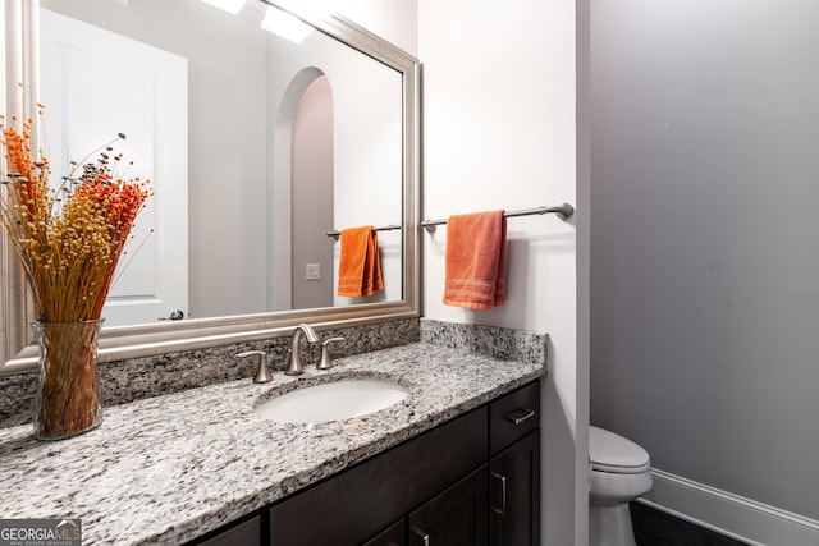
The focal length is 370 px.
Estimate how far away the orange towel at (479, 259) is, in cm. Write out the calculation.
Edges: (476, 212), (473, 309)
Real size: about 31.6 cm
Apparent size = sqrt((476 - 473)^2 + (309 - 212)^2) = 97 px
Distance from the camera = focal length * real size / apparent size = 370 * 31.6 / 97 = 120.5 cm
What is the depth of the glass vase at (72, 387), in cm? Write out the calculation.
Edges: (68, 322), (69, 438)
Real size: about 19.7 cm
Apparent size = sqrt((69 - 68)^2 + (438 - 322)^2) = 116 px
Distance from the camera = focal length * real size / apparent size = 370 * 19.7 / 116 = 62.8 cm
